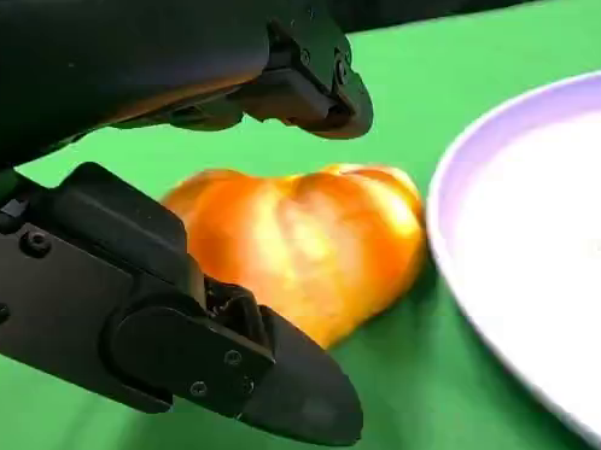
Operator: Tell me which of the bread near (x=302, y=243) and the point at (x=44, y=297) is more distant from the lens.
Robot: The bread near (x=302, y=243), I'd say.
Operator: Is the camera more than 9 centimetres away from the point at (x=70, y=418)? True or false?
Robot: True
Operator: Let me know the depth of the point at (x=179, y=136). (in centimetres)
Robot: I'd estimate 31.9 centimetres.
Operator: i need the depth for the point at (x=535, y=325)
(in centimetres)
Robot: The depth is 13.6 centimetres.
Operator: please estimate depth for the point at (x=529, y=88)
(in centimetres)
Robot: The depth is 25.9 centimetres.
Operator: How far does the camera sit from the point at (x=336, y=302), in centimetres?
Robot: Roughly 13.1 centimetres from the viewpoint.
